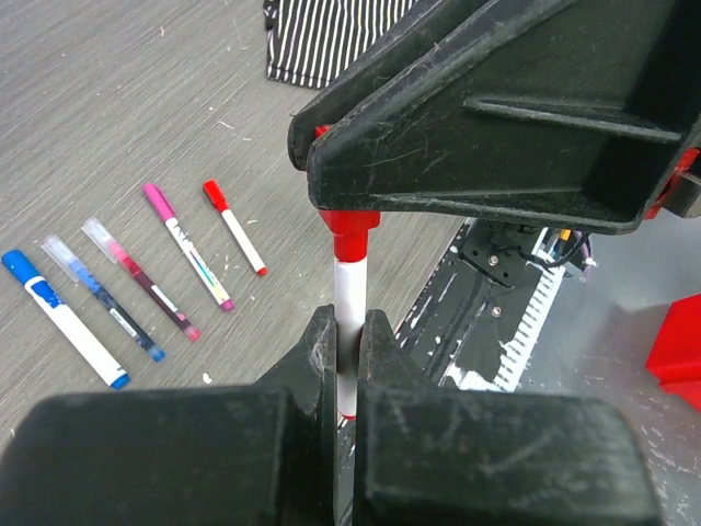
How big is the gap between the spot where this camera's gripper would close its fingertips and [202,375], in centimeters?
25.2

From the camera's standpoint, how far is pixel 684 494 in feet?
1.398

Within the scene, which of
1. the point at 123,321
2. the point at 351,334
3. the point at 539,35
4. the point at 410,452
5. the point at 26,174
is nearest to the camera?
the point at 410,452

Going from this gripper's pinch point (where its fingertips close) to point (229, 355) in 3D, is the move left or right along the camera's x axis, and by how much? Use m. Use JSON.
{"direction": "left", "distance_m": 0.102}

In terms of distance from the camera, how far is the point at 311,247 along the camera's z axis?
42.2 cm

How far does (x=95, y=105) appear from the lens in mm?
418

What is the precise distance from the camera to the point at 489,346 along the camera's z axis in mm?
428

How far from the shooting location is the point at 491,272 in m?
0.453

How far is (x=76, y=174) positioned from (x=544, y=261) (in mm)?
482

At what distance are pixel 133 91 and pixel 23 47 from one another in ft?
0.359

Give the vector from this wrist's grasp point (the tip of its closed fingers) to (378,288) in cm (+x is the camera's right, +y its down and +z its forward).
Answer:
(2.9, 0.6, 27.5)

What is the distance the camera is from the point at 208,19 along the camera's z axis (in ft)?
1.605

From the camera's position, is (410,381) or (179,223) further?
(179,223)

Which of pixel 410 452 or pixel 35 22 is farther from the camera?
pixel 35 22

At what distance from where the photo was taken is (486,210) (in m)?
0.105

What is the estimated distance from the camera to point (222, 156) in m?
0.433

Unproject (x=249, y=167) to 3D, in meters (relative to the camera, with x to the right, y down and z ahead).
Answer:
(-0.103, -0.100, 0.436)

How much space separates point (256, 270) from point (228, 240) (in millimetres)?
41

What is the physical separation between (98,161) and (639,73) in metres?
0.432

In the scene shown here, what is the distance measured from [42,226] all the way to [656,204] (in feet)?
1.414

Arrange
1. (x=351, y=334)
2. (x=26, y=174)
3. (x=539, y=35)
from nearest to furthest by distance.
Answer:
(x=539, y=35)
(x=351, y=334)
(x=26, y=174)

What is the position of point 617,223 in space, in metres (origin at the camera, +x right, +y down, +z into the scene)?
(0.066, -0.010, 0.105)

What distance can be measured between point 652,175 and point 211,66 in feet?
1.559

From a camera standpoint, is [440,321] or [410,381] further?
[440,321]

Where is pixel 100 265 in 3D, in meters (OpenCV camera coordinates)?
(-0.216, 0.001, 0.367)

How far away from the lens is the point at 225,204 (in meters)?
0.405

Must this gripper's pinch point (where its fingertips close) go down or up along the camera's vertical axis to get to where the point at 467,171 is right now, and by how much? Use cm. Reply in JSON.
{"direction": "up", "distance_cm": 3.8}
